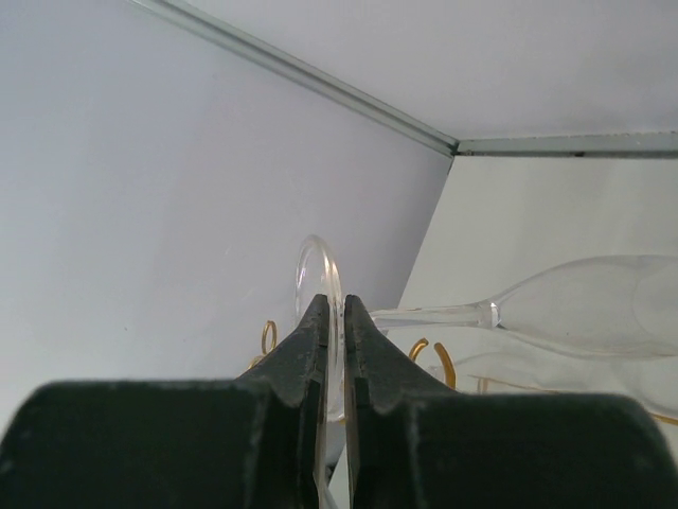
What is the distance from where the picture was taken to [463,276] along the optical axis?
66.2cm

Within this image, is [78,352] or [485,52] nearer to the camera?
[485,52]

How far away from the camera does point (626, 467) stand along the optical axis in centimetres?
3.0

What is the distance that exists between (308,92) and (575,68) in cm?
42.9

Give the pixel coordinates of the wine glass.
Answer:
(593,302)

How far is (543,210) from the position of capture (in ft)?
1.84

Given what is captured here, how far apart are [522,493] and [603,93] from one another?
50.2 centimetres

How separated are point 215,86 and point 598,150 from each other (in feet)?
1.82

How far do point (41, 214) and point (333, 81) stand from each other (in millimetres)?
493

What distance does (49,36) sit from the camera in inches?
21.97

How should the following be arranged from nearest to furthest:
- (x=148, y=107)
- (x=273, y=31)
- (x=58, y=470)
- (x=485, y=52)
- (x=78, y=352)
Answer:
(x=58, y=470) < (x=485, y=52) < (x=273, y=31) < (x=148, y=107) < (x=78, y=352)

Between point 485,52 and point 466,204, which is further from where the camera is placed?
point 466,204

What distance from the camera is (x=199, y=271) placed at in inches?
27.93

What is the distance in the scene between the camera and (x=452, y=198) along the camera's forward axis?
0.74 m

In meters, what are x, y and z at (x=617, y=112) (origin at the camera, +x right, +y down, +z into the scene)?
(0.303, -0.156, 0.452)

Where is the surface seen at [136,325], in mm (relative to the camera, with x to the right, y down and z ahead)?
(-346, 119, 691)

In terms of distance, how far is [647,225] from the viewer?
436 millimetres

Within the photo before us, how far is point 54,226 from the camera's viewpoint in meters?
0.61
